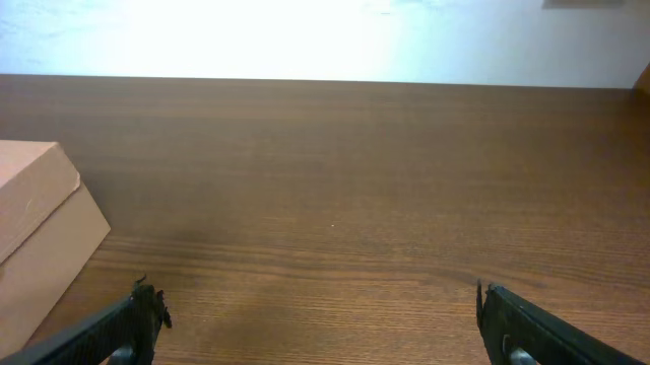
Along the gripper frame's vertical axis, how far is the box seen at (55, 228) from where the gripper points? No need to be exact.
down: 65 millimeters
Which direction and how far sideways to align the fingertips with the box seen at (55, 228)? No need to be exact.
left: 205 millimeters
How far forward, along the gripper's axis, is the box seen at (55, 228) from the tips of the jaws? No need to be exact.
139 millimeters
